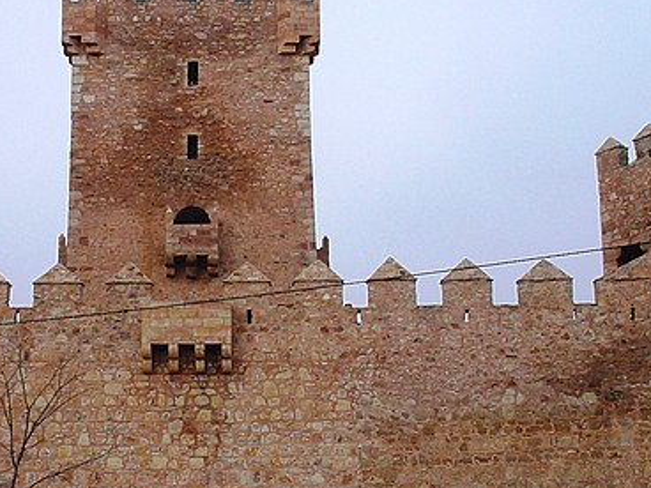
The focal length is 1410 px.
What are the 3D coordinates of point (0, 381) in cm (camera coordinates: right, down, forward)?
(-538, 227, 2306)

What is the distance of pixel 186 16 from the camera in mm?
29220

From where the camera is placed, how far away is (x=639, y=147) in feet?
81.4

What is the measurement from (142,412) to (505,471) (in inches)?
236

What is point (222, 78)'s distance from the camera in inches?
1139

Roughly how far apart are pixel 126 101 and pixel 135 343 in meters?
6.90

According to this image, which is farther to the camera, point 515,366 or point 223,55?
point 223,55

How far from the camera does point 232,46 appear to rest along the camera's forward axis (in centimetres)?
2914

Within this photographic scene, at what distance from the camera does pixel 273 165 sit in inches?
1121

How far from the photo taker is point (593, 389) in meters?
23.6

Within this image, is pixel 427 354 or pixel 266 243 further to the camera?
pixel 266 243

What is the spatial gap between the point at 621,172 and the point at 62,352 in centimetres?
1013

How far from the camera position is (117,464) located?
75.3 feet

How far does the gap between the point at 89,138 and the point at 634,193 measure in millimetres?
10643

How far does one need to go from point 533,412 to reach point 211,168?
8579mm

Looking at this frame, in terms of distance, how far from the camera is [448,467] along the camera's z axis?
23.2 meters

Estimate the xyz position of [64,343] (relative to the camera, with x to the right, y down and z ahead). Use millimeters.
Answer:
(-4360, 1670, 23371)

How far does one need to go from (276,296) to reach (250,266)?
96 centimetres

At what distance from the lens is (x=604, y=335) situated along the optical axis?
23912 mm

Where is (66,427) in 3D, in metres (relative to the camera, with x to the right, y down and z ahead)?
(-4.27, 3.03, 23.03)
